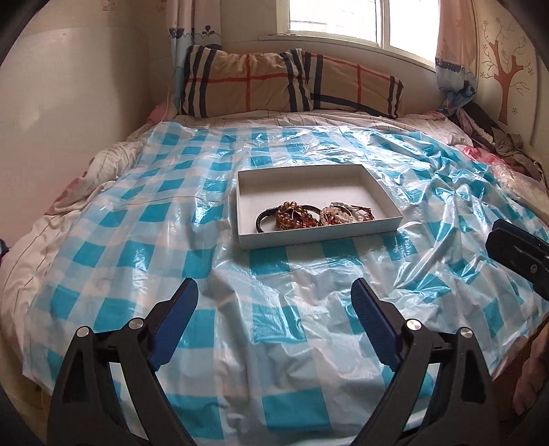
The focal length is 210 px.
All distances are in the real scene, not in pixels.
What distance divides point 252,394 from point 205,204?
33.9 cm

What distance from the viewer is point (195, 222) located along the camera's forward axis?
35.9cm

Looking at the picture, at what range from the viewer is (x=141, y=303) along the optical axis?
227 mm

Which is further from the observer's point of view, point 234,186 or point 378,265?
point 234,186

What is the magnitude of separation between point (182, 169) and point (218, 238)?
11.55 inches

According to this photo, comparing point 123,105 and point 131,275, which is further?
point 123,105

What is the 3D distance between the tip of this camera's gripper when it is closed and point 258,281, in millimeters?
156

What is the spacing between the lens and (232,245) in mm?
321

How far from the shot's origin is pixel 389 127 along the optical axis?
2.472 ft

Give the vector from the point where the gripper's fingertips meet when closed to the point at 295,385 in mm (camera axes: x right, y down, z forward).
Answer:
(21, 114, 21)

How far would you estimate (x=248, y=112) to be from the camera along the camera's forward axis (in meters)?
0.885

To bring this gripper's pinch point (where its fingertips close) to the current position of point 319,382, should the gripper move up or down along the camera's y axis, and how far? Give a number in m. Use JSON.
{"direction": "down", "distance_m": 0.109}

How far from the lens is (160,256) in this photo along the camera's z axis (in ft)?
0.975

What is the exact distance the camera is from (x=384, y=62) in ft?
2.787

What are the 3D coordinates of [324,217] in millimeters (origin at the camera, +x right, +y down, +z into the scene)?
(90, -11, 366)

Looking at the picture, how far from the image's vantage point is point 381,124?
0.767m

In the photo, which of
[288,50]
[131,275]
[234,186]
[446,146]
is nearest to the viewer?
[131,275]

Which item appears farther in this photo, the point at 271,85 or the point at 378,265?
the point at 271,85

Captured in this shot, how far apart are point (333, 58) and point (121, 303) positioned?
50.06 inches

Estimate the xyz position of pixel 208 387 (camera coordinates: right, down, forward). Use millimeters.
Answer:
(-66, 167, 159)

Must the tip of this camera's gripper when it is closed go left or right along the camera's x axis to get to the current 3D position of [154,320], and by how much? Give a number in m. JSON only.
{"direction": "left", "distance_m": 0.049}

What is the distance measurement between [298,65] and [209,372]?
1167mm

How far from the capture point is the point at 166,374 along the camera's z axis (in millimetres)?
162

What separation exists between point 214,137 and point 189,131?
0.354ft

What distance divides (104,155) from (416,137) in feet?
3.823

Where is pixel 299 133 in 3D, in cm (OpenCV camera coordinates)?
(9.9, -33.1, 73.3)

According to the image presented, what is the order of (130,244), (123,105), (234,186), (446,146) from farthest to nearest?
1. (123,105)
2. (446,146)
3. (234,186)
4. (130,244)
